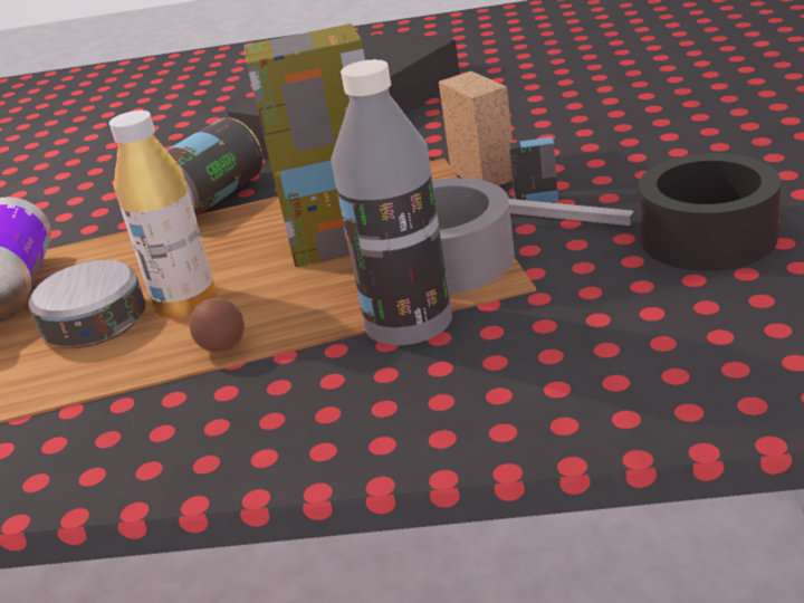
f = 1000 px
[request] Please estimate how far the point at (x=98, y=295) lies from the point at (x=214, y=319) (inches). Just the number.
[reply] 4.5
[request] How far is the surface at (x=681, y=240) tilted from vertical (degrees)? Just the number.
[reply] 0
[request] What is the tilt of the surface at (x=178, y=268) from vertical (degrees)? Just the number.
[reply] 0
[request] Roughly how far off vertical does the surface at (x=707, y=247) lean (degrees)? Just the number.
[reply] 0
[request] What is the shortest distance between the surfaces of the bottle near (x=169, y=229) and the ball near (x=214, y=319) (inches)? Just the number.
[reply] 1.7
